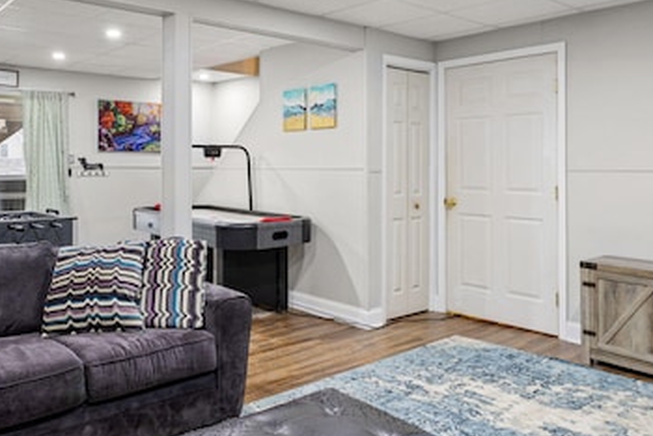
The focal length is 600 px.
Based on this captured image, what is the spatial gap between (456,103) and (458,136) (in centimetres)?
28

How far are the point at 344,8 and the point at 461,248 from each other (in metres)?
2.27

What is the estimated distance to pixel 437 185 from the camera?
17.3ft

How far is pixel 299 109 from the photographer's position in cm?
518

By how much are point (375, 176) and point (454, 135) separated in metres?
0.87

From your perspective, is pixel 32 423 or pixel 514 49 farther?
pixel 514 49

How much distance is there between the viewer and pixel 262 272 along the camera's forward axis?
520 cm

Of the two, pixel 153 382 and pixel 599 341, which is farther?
pixel 599 341

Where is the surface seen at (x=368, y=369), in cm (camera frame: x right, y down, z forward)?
(23, 91, 371)

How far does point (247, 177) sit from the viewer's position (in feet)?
18.9

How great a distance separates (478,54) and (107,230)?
4.24 m

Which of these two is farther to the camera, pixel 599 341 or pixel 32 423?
pixel 599 341

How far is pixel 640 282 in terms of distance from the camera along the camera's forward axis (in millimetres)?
3821

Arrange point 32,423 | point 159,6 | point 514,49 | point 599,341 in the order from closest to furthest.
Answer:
point 32,423 → point 159,6 → point 599,341 → point 514,49

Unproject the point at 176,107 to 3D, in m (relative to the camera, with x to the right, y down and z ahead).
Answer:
(-0.89, -0.66, 3.42)

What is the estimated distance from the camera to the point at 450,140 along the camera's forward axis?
5.21 metres

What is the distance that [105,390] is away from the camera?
7.38ft

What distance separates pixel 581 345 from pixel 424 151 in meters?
1.90

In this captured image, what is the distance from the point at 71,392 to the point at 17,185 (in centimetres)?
460

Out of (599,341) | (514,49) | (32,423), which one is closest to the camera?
(32,423)

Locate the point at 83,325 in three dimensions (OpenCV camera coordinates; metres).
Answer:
(-1.07, 0.47, 2.53)

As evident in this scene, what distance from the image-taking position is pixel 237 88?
6.64m

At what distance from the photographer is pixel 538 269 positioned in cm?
478
